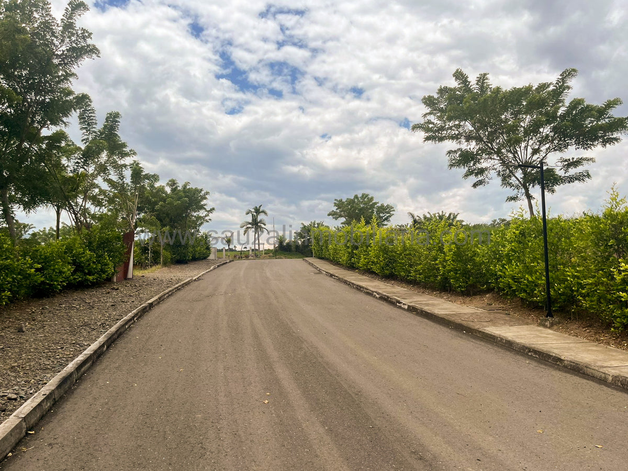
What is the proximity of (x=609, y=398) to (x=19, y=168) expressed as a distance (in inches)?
912

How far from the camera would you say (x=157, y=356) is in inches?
242

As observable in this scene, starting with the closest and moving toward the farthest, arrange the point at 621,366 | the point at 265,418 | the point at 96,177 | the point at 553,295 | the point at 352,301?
the point at 265,418 < the point at 621,366 < the point at 553,295 < the point at 352,301 < the point at 96,177

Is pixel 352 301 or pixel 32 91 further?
pixel 32 91

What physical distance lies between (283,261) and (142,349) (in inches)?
1185

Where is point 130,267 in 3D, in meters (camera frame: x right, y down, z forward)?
(-8.07, 1.39, 16.69)

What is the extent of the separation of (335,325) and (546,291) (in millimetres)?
4816

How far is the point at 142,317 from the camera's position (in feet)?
30.5

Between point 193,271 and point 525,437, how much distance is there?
2212cm

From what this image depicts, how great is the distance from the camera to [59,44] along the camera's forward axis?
1945 cm

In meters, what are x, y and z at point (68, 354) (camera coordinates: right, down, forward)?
(-3.86, 1.88, 5.98)

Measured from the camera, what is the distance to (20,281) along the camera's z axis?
8945mm

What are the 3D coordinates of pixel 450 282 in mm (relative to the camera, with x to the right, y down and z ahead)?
(4489, 1553, 12445)

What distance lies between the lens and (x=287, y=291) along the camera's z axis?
46.7 feet

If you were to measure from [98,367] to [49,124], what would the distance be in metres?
19.1

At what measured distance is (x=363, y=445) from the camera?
341 centimetres

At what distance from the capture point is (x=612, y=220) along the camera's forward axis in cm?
691

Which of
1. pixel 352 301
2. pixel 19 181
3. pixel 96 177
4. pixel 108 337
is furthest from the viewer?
pixel 96 177

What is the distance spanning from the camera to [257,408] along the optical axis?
4.18 m

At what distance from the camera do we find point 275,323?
28.1 ft

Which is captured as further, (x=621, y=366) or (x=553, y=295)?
(x=553, y=295)

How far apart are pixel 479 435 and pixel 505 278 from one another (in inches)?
285
